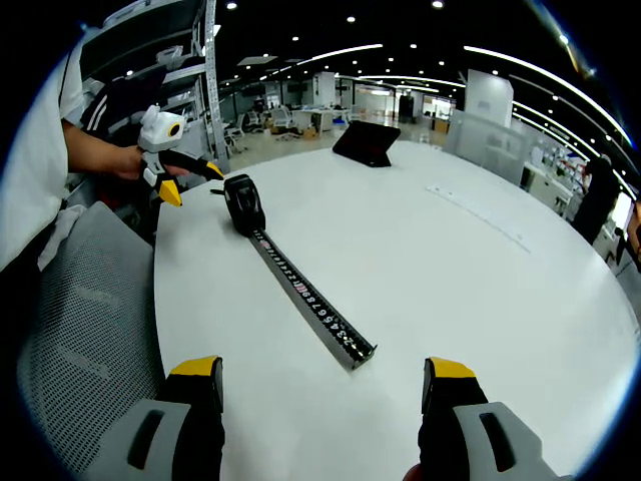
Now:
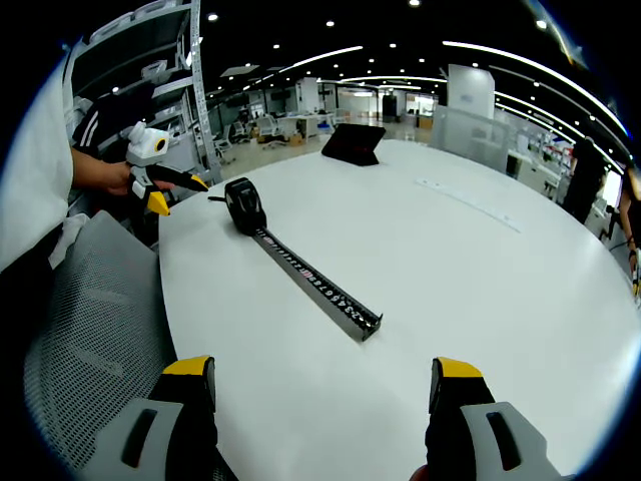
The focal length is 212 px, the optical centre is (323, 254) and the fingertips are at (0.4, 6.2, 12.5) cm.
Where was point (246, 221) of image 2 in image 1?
[243, 222]
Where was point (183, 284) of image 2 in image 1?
[177, 285]
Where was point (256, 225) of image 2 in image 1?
[254, 227]
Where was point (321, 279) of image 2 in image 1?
[315, 295]
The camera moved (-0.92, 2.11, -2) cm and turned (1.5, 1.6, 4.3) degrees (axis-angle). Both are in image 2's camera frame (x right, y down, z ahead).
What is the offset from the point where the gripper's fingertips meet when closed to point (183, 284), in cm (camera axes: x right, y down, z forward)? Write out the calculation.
In image 1: (177, 285)
Lens distortion: too large to triangulate
Depth by eye: about 26.5 cm
Right of the camera: about -20.9 cm
Down from the camera: about 4.4 cm
Offset = (right, down, depth) - fingertips = (-20.9, 4.4, 26.5) - (0.4, 6.2, 12.5) = (-21.3, -1.8, 14.0) cm
Between the fingers? no
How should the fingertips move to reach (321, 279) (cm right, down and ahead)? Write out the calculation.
In image 1: (315, 295)
Lens distortion: small
Without the rotation = (315, 295) rotated by (-1.5, -1.6, -4.3) degrees = (312, 302)
Disparity in y = 302 - 279 = 23 px
Pixels from centre = 302 - 254 = 48 px
Depth = (focal length * move down - pixels from centre * move ahead) / disparity = (212 * 2.11 - 48 * (-2)) / 23 = (447.32 - (-96)) / 23 = 543.32 / 23 = 23.6 cm
Right of the camera = (x - centre x) * depth / focal length = (321 - 323) * 23.6 / 212 = -0.2 cm
Down from the camera = (y - centre y) * depth / focal length = (279 - 254) * 23.6 / 212 = 2.8 cm
Offset = (right, down, depth) - fingertips = (-0.2, 2.8, 23.6) - (0.4, 6.2, 12.5) = (-0.6, -3.4, 11.1) cm
Between the fingers? no
